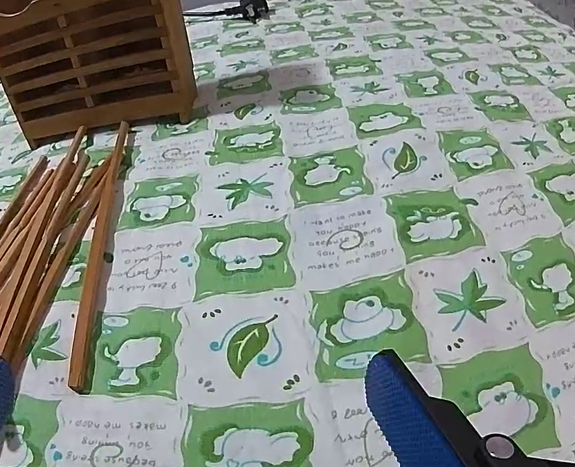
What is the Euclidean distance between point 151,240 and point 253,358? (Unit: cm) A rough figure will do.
Best guess: 9 centimetres.

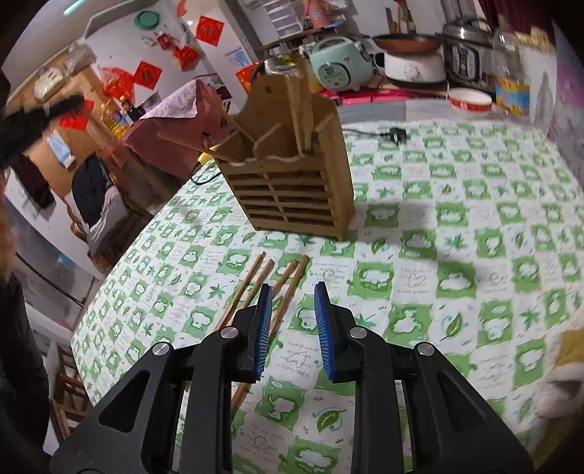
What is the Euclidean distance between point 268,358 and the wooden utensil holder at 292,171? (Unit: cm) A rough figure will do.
Best guess: 19 centimetres.

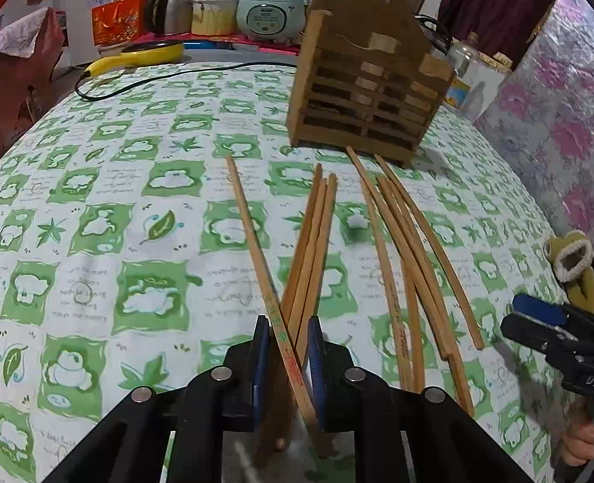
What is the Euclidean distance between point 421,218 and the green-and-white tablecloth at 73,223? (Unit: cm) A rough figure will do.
Best guess: 28 centimetres.

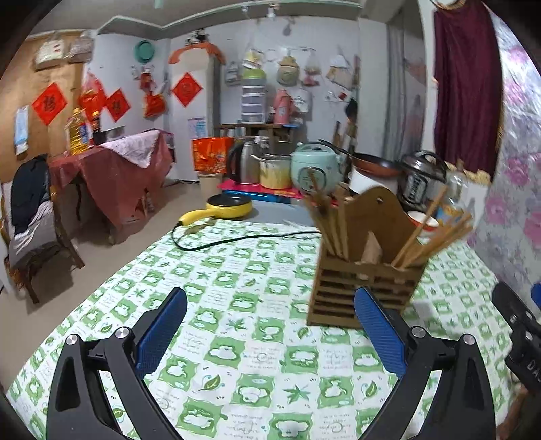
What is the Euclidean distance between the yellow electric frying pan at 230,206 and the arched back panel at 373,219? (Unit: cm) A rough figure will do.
Best guess: 45 centimetres.

